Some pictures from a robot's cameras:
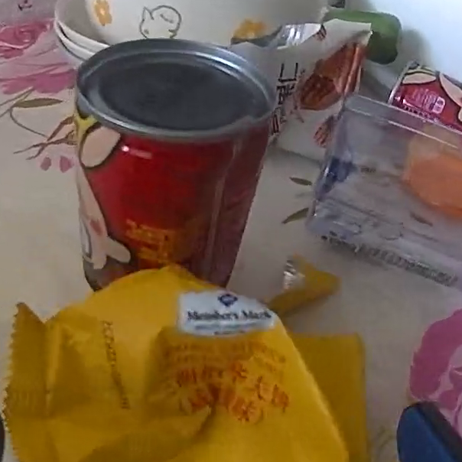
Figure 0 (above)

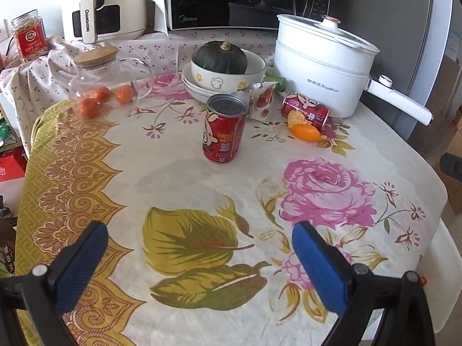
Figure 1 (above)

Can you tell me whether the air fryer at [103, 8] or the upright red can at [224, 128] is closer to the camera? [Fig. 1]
The upright red can
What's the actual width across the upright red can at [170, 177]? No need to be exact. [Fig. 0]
Approx. 5 centimetres
